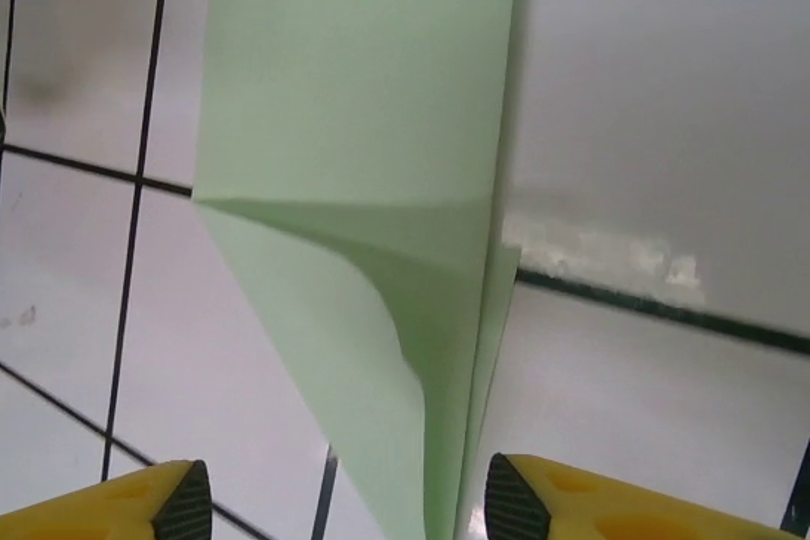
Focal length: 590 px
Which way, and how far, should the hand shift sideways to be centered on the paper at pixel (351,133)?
Right: 0.002 m

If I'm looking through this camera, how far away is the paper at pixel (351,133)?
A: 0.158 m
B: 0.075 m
A

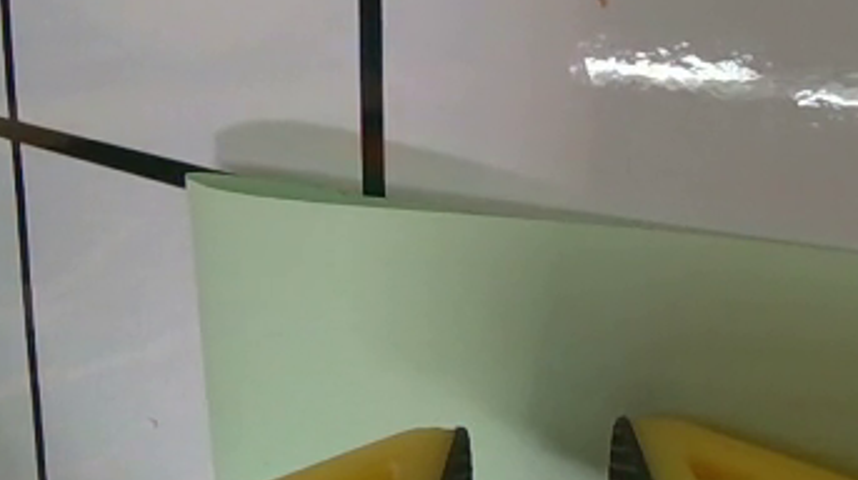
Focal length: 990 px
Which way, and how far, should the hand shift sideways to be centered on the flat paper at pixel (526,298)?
Left: 0.002 m

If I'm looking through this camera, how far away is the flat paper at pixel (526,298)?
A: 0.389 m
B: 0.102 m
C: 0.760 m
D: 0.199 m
B

